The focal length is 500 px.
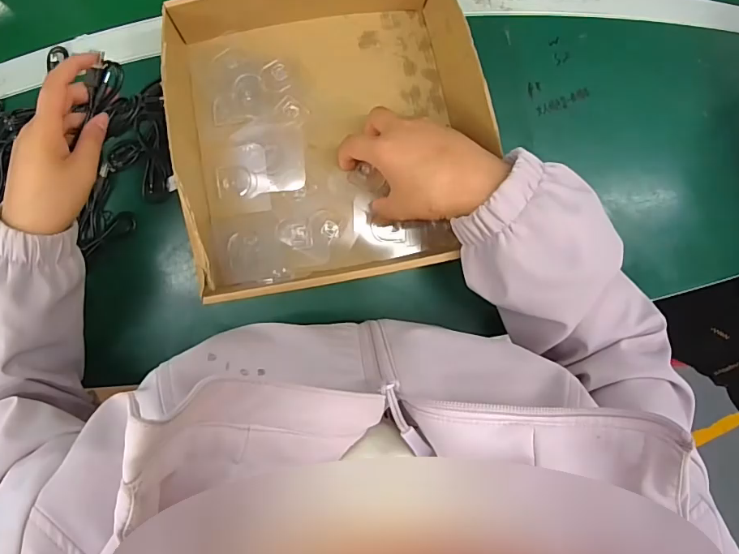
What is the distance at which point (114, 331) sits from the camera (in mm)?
408

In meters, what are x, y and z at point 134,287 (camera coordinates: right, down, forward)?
(-0.207, 0.011, 0.407)

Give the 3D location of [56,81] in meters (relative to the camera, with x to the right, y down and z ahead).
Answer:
(-0.195, -0.122, 0.250)

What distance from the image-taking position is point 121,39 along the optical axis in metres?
0.38

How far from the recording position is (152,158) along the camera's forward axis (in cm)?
38.7

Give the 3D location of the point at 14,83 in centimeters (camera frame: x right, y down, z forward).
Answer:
(-34.8, -19.0, 37.2)

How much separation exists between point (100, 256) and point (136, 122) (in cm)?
12.3

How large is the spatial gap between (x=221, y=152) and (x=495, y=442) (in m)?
0.31

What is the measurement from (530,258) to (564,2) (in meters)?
0.31

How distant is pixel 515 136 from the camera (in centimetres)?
42.9

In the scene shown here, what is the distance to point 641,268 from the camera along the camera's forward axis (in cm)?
44.4

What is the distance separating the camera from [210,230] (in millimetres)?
402

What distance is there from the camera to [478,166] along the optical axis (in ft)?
1.03

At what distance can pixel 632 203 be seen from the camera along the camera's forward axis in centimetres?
44.3

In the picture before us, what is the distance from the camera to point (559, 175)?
32.5 centimetres
